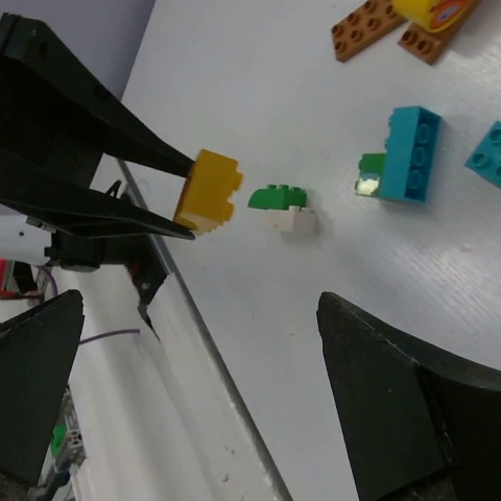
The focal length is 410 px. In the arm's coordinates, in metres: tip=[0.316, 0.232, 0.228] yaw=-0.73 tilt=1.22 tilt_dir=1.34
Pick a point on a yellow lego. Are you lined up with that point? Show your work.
Yellow lego: at (204, 209)
Where the gripper would land if lowered straight down: (463, 292)
Gap right in the image ≈ -0.036 m
Gap up in the image ≈ 0.042 m
Image right, in the arm's axes = (cos(yaw), sin(yaw)) = (cos(-0.73), sin(-0.73)) = (0.745, -0.667)
Image up, in the arm's axes = (-sin(yaw), cos(yaw)) = (0.667, 0.745)
Move = gap right × image right + gap up × image up = -0.036 × (0.745, -0.667) + 0.042 × (0.667, 0.745) = (0.001, 0.055) m
Target = tip + move = (0.316, 0.232) + (0.001, 0.055) = (0.317, 0.287) m
Length of the move = √(0.001² + 0.055²) = 0.055 m
Lined up (within 0.02 m)? 0.055 ≥ 0.02, so no
